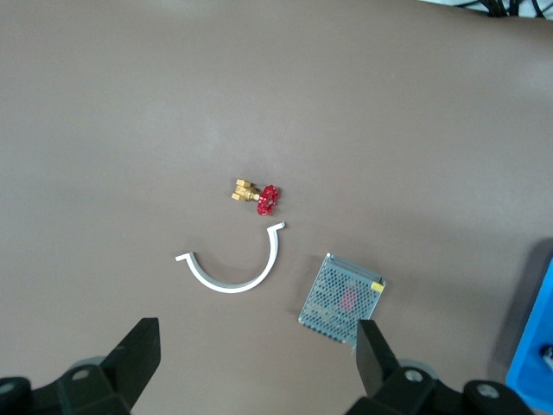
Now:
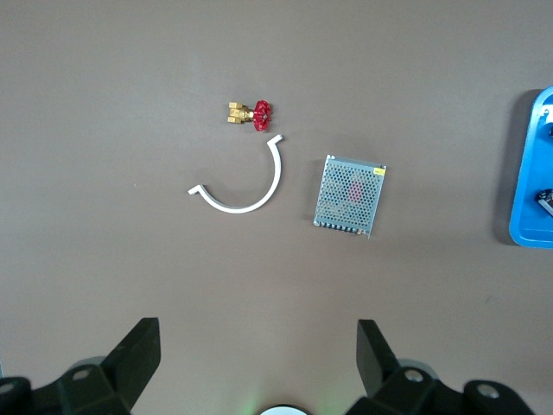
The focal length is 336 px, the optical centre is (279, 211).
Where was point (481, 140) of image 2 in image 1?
[492, 276]
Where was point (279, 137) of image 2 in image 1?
[281, 225]
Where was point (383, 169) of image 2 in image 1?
[381, 285]
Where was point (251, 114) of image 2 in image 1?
[256, 197]
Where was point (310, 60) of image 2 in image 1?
[329, 155]
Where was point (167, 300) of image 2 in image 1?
hidden
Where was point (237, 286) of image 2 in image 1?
[204, 365]
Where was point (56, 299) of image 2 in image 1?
[13, 332]
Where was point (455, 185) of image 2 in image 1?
[456, 315]
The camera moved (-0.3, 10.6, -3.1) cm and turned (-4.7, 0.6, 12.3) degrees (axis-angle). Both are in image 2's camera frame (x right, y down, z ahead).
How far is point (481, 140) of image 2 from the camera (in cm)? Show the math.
Match in image 1: (492, 276)
Lens distortion: small
Without the rotation = (492, 276) rotated by (4.7, -0.6, -12.3) degrees = (492, 202)
Parallax in y = 202 - 140 = 62 px
Pixels from centre = 202 - 211 = -9 px
Depth = (focal length * move down - pixels from centre * move ahead) / parallax = (336 * 10.6 - (-9) * (-3.1)) / 62 = (3561.6 - 27.9) / 62 = 3533.7 / 62 = 57.0 cm
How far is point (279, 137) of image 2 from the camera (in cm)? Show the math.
Match in image 1: (281, 225)
Lens distortion: small
Without the rotation = (281, 225) rotated by (4.7, -0.6, -12.3) degrees = (277, 197)
Parallax in y = 197 - 137 = 60 px
Pixels from centre = 197 - 211 = -14 px
Depth = (focal length * move down - pixels from centre * move ahead) / parallax = (336 * 10.6 - (-14) * (-3.1)) / 60 = (3561.6 - 43.4) / 60 = 3518.2 / 60 = 58.6 cm
